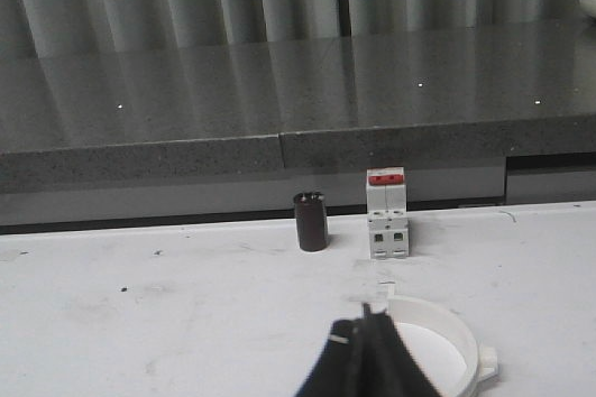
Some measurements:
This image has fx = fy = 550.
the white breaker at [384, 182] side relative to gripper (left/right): Right.
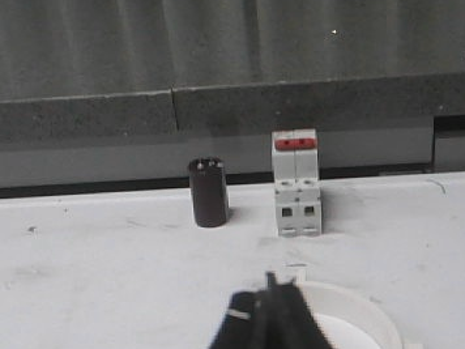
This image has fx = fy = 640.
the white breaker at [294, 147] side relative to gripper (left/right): Right.
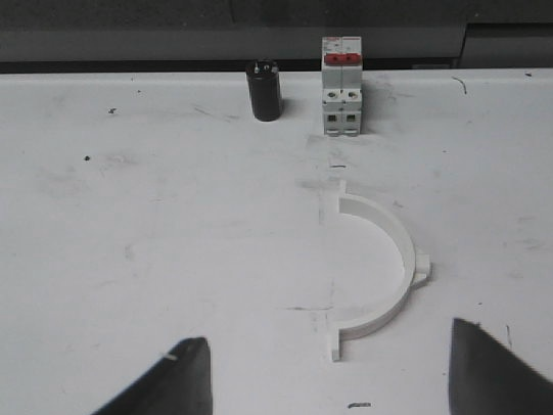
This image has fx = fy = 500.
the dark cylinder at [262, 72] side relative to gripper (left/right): Left.
